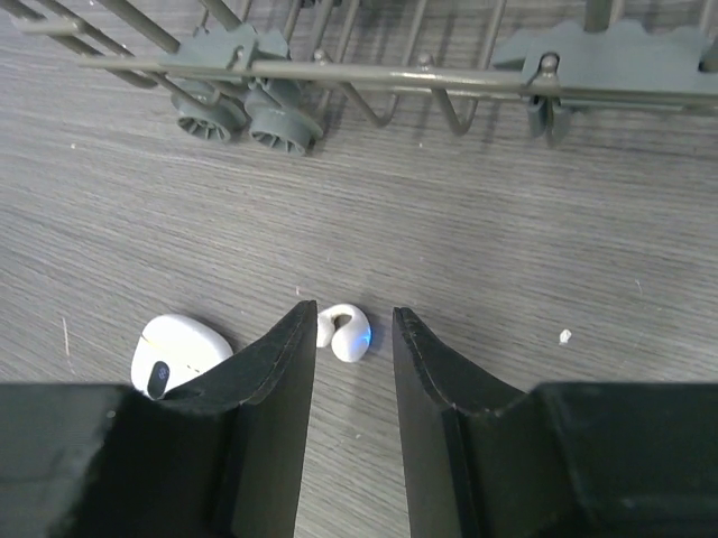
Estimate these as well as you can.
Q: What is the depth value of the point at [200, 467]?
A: 0.052 m
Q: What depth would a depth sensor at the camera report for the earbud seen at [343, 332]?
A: 0.178 m
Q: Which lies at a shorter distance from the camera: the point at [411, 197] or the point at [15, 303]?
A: the point at [411, 197]
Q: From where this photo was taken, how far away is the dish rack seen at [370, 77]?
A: 0.112 m
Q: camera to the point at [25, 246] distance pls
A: 0.297 m
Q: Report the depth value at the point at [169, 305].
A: 0.236 m
